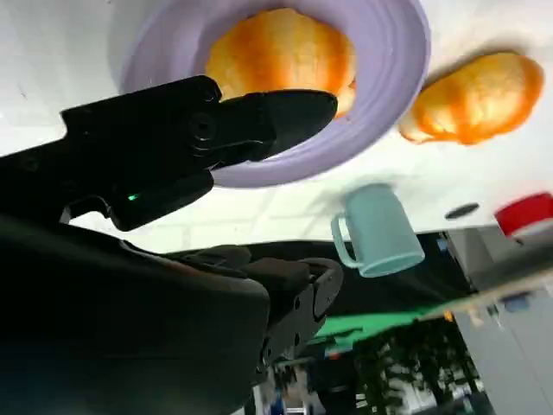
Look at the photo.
farther object (the spot at pixel <357, 26> | the plate at <389, 78>) ... the plate at <389, 78>
more distant of the spot at pixel <282, 173> / the spot at pixel <381, 118> ... the spot at pixel <282, 173>
estimated depth of the spot at pixel <415, 343> ... 373.7 centimetres
estimated 3D distance, the spot at pixel <47, 89> to the plate at <389, 78> ... 22.3 centimetres
shallower of the spot at pixel <472, 223> and the spot at pixel <383, 98> ... the spot at pixel <383, 98>
the spot at pixel <47, 89> observed depth ... 20.3 centimetres
